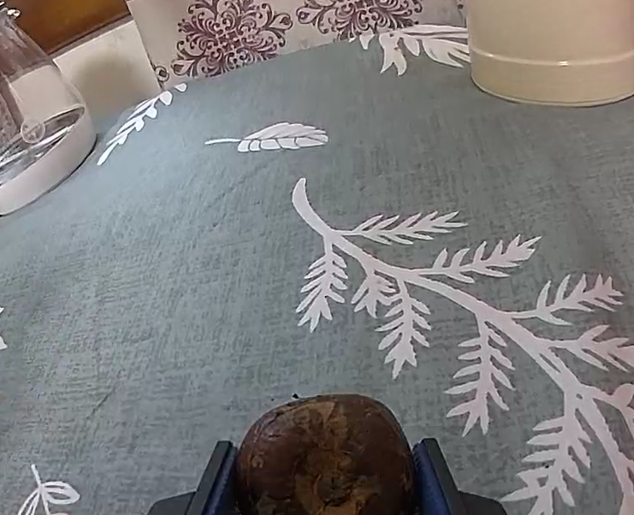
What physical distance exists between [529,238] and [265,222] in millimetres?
127

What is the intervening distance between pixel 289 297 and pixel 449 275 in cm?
6.4

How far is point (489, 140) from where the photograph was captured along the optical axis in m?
0.269

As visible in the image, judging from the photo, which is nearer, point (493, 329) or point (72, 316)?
point (493, 329)

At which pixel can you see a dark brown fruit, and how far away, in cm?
(325, 498), 9.8 cm

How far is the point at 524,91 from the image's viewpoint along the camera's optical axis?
0.298m

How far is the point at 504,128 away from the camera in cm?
27.6

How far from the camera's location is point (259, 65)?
1.672 feet

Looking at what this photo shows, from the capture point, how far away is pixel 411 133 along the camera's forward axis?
0.296m

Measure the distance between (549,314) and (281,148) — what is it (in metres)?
0.208

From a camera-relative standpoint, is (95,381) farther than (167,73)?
No

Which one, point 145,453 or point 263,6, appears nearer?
point 145,453

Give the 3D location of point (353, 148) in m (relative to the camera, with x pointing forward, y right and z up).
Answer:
(0.298, 0.021, 0.063)

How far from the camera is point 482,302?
179 millimetres

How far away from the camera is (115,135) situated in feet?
1.606

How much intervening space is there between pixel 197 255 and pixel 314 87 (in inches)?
8.20

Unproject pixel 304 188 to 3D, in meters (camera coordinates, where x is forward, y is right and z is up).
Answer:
(0.276, -0.007, 0.036)

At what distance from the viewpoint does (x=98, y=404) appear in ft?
0.650
